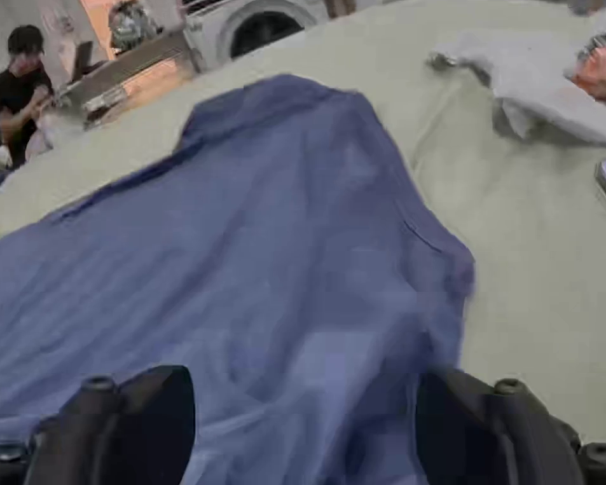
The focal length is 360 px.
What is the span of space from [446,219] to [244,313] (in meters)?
0.150

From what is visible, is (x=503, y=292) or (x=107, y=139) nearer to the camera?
(x=503, y=292)

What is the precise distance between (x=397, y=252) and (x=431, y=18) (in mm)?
684

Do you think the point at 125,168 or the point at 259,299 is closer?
the point at 259,299

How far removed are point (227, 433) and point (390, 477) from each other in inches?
3.31

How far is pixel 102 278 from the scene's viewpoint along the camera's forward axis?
32.9 centimetres

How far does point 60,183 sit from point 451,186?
75.6 centimetres

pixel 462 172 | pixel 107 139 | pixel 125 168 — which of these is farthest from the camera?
pixel 107 139

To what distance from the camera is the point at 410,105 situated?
0.366 m

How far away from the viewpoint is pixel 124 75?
1.545 metres

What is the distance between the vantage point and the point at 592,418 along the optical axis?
121 millimetres

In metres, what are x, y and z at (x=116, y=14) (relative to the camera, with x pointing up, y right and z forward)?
(1.150, -0.971, 1.450)

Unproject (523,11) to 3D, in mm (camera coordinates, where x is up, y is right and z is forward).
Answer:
(449, 441, 529)

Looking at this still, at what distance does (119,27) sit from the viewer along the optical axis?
1.474 metres

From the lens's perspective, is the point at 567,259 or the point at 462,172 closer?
the point at 567,259

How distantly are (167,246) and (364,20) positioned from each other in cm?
83.2

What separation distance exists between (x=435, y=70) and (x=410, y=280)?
34.1 cm

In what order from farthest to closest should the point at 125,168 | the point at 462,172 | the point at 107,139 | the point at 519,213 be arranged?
the point at 107,139, the point at 125,168, the point at 462,172, the point at 519,213

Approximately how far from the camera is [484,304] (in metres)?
0.187

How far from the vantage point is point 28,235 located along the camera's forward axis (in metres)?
0.496

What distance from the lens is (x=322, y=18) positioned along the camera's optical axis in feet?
4.499

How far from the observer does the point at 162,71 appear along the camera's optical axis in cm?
162.2

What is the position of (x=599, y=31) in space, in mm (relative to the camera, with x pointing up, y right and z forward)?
(228, 336, 265)
